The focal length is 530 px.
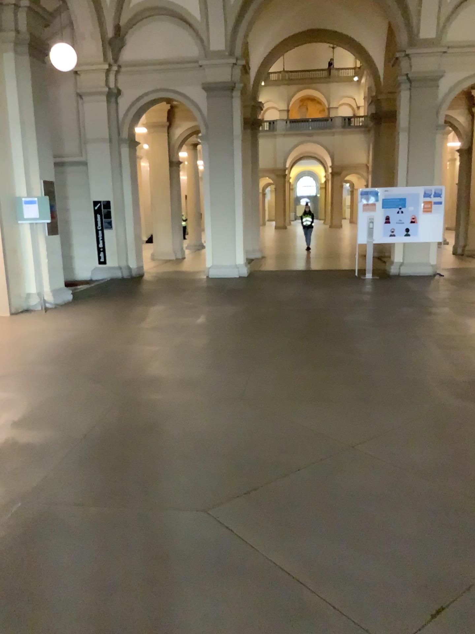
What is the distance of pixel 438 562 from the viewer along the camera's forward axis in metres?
2.31

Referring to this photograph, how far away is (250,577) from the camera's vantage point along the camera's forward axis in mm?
2229

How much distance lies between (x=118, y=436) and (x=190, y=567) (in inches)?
59.2

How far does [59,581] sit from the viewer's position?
2.22 meters

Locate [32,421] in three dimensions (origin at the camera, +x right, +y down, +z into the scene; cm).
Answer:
(-152, 82, 393)

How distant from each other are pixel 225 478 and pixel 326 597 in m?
1.05

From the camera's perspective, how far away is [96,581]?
87.4 inches

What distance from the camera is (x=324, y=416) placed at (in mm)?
3941

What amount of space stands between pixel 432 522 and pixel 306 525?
62cm

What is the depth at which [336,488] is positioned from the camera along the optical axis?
9.61ft

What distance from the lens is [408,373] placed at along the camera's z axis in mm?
4836

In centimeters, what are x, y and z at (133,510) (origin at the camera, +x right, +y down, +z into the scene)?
(-53, 103, 274)

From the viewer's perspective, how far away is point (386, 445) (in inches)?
135

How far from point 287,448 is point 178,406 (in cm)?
110

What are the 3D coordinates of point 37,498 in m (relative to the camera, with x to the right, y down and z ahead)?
(-1.08, 1.02, 2.88)

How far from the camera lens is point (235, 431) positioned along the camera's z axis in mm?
3709
